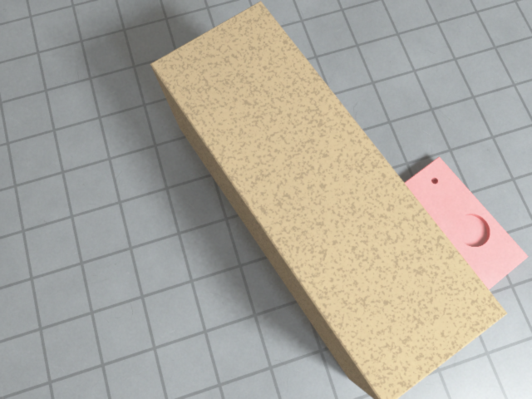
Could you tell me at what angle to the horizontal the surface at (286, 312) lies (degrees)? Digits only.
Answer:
0
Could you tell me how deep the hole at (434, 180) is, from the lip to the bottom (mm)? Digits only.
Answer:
5
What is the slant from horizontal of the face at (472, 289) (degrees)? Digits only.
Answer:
0
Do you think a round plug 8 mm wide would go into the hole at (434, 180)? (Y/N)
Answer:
N.
